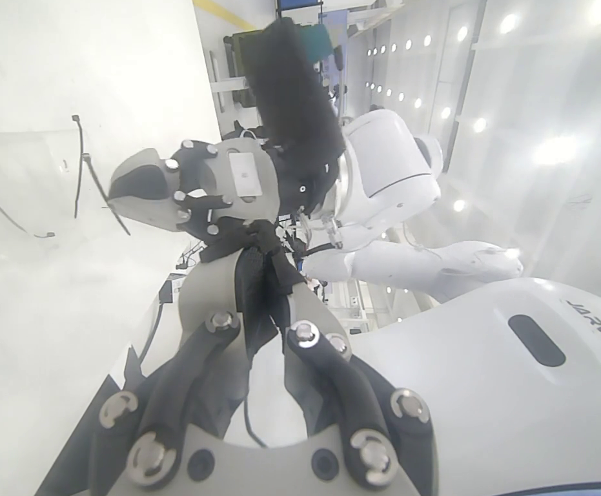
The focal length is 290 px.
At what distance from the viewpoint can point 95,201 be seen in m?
0.303

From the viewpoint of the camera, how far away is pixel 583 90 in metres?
3.807

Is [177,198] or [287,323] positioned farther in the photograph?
[177,198]

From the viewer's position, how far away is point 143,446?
54 millimetres

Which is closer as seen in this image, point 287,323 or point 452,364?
point 287,323

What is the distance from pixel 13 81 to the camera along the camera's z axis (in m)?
0.220

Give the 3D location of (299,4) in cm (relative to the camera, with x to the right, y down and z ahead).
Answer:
(-6.1, -373.7, 463.2)

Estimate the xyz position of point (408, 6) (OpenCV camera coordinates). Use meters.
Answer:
(2.084, -4.821, 6.255)

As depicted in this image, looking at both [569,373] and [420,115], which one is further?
[420,115]

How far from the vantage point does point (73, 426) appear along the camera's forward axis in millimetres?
252

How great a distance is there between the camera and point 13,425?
20.0 centimetres

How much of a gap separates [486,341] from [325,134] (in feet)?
1.151

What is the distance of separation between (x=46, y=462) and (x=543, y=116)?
5.580 meters

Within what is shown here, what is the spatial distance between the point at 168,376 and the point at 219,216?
15.0 cm

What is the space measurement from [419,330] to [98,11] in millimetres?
572

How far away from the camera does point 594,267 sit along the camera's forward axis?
376.2 centimetres

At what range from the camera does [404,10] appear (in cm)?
634.0

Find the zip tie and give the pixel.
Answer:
[100,185]
